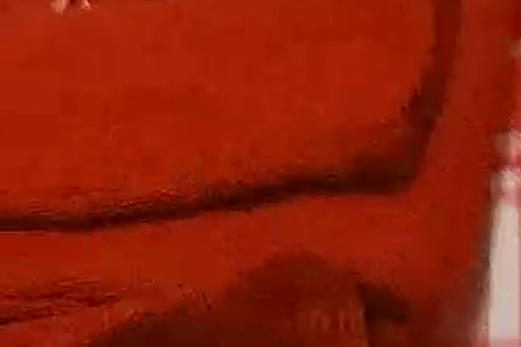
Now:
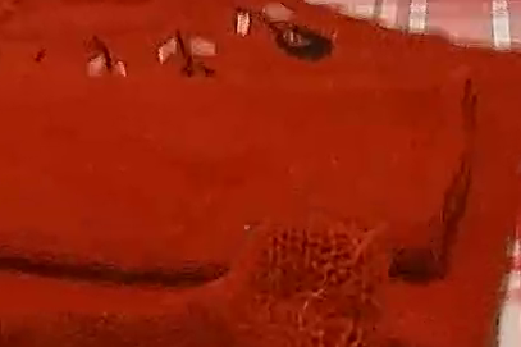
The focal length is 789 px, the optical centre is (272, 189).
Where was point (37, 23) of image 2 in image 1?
out of view
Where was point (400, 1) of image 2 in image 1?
out of view
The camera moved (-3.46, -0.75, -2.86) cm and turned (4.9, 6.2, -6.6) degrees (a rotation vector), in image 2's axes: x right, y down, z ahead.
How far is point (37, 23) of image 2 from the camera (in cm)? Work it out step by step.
Same point in image 1: out of view, so can't triangulate
Estimated depth ≈ 35.7 cm
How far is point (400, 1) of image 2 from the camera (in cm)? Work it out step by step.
Same point in image 1: out of view, so can't triangulate
Estimated depth ≈ 34.9 cm
